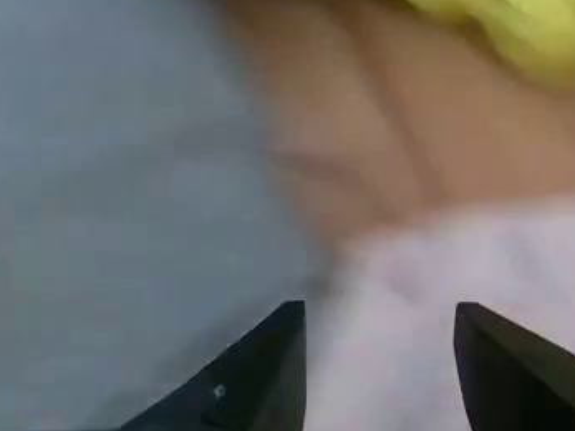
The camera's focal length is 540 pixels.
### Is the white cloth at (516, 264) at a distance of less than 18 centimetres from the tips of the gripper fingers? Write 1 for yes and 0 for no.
1

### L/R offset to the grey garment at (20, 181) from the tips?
left by 9.5 centimetres

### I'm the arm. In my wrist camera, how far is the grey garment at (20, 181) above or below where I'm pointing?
up by 2.0 centimetres

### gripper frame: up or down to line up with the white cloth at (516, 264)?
down

